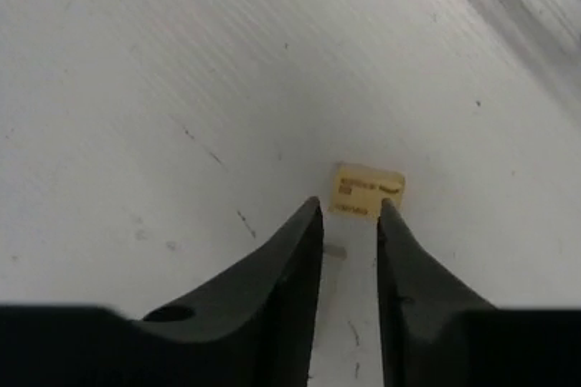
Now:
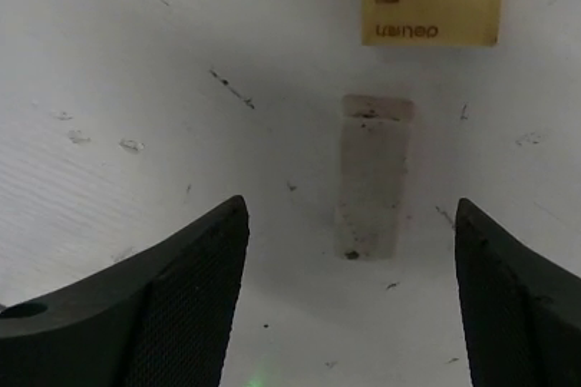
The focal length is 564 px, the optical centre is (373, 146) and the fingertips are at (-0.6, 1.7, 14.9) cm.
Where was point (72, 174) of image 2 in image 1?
[125, 257]
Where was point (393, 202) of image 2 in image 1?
[325, 309]
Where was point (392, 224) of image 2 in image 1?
[322, 325]
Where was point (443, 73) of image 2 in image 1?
[366, 237]
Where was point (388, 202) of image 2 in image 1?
[321, 308]
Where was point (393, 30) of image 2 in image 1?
[345, 208]
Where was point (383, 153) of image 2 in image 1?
[325, 275]
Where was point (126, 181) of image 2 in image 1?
[159, 268]
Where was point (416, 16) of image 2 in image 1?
[358, 203]
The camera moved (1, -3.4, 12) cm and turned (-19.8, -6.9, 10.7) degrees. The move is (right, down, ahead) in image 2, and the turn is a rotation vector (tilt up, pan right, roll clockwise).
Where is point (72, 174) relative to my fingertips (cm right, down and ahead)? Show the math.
Same point in image 1: (125, 257)
Lens distortion: small
Corrected for the turn = (125, 257) rotated by (19.8, 6.9, -10.7) degrees = (212, 96)
Disparity in x = 212 - 72 = 140 px
Pixels from centre = 212 - 373 = -161 px
Depth = (focal length * move right - pixels from centre * move ahead) / disparity = (564 * 1 - (-161) * 12) / 140 = (564 - (-1932)) / 140 = 2496 / 140 = 17.8 cm
Right of the camera = (x - centre x) * depth / focal length = (72 - 373) * 17.8 / 564 = -9.5 cm
Down from the camera = (y - centre y) * depth / focal length = (174 - 146) * 17.8 / 564 = 0.9 cm
From the fingertips = (right, down, depth) - fingertips = (-9.5, 0.9, 17.8) - (-0.6, 1.7, 14.9) = (-8.9, -0.8, 2.9) cm
Between the fingers? no
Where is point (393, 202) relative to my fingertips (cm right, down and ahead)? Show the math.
Same point in image 1: (325, 309)
Lens distortion: small
Corrected for the turn = (325, 309) rotated by (19.8, 6.9, -10.7) degrees = (406, 110)
Disparity in y = 110 - 202 = -92 px
Pixels from centre = 110 - 146 = -36 px
Depth = (focal length * move down - pixels from centre * move ahead) / disparity = (564 * (-3.4) - (-36) * 12) / (-92) = (-1917.6 - (-432)) / (-92) = -1485.6 / (-92) = 16.1 cm
Right of the camera = (x - centre x) * depth / focal length = (393 - 373) * 16.1 / 564 = 0.6 cm
Down from the camera = (y - centre y) * depth / focal length = (202 - 146) * 16.1 / 564 = 1.6 cm
From the fingertips = (right, down, depth) - fingertips = (0.6, 1.6, 16.1) - (-0.6, 1.7, 14.9) = (1.2, -0.1, 1.2) cm
Between the fingers? maybe
